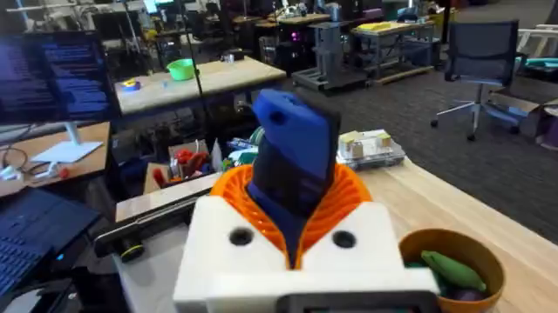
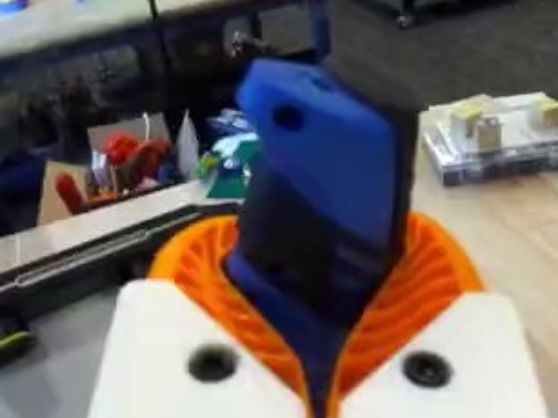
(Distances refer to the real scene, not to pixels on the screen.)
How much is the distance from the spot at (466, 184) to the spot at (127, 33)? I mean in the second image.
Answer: Approximately 1.128 m
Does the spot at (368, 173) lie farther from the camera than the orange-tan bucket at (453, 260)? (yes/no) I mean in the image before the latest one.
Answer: Yes
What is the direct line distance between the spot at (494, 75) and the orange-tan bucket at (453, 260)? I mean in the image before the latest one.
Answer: Approximately 2.405 m
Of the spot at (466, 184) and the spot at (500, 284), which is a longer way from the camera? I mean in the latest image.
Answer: The spot at (466, 184)
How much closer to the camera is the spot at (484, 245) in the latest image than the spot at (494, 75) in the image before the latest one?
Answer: 1.648 m
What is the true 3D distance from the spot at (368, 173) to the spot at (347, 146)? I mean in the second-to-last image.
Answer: Approximately 0.096 m
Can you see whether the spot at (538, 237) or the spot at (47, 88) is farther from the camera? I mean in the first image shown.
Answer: The spot at (47, 88)
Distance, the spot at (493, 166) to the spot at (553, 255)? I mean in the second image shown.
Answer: Approximately 0.167 m
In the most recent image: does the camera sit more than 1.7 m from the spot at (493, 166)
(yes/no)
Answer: No
